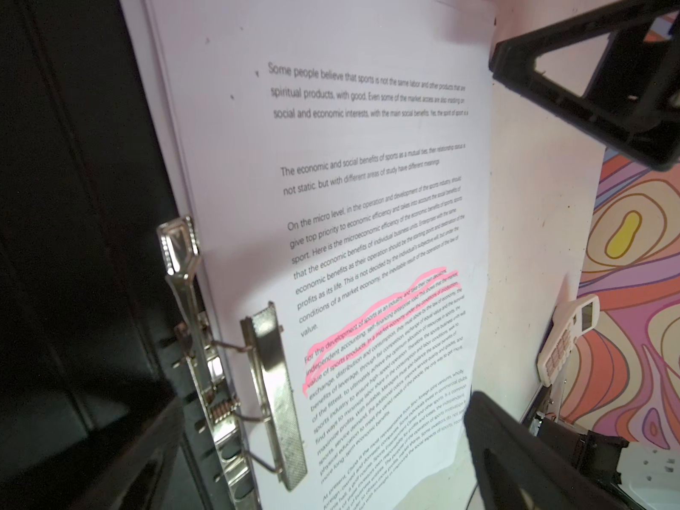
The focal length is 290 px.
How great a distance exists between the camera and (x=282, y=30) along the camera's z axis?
0.09 meters

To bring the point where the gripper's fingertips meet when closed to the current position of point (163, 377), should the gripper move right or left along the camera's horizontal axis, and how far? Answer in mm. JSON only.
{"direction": "left", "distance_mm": 49}

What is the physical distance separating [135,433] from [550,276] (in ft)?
1.68

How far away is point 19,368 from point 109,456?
30 mm

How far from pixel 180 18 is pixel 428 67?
4.83 inches

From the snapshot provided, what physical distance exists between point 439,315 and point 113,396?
0.19 m

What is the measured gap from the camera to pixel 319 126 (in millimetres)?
112

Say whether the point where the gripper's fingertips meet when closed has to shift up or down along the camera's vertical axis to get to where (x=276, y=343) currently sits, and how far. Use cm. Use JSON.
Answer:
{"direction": "up", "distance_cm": 2.3}

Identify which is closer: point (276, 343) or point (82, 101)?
point (82, 101)

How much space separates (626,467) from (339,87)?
0.57 metres

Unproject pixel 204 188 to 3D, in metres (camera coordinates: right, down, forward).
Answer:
(-0.043, -0.020, 0.086)

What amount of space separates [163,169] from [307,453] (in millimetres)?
135

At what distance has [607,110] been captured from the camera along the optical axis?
0.14m

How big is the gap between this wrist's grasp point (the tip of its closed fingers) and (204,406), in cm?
4.0

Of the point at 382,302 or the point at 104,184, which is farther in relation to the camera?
the point at 382,302

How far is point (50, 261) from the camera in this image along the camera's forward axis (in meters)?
0.07

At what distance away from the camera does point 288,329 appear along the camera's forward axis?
0.392 ft

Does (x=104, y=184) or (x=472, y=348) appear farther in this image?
(x=472, y=348)

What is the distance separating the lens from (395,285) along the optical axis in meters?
0.17

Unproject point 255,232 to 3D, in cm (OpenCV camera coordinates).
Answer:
(-3.1, -0.8, 10.1)

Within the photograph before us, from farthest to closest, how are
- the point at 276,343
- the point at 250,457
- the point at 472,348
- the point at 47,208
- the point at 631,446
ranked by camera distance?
1. the point at 631,446
2. the point at 472,348
3. the point at 250,457
4. the point at 276,343
5. the point at 47,208

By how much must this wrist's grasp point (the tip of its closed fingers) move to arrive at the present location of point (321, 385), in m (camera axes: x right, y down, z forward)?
(-0.001, 0.011, 0.047)

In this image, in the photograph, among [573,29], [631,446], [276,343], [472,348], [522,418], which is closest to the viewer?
[276,343]

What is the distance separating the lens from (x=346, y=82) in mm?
117

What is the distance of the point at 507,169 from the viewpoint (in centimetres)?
25.4

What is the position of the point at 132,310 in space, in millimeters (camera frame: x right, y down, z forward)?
(-61, 15, 79)

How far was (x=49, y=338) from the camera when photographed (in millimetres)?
67
